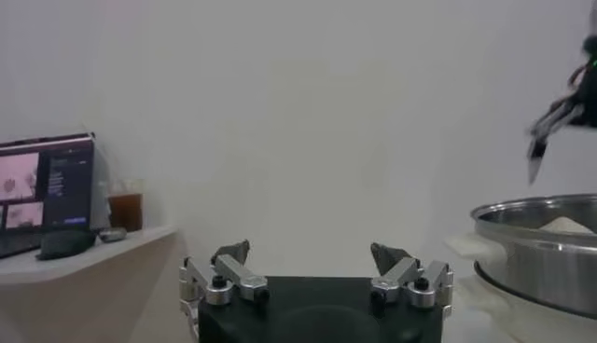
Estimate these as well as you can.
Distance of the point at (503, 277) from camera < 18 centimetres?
no
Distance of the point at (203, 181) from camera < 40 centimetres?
no
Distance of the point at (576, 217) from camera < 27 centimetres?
no
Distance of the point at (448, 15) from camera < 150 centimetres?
yes
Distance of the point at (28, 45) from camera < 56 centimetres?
no
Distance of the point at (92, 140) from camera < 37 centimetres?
no
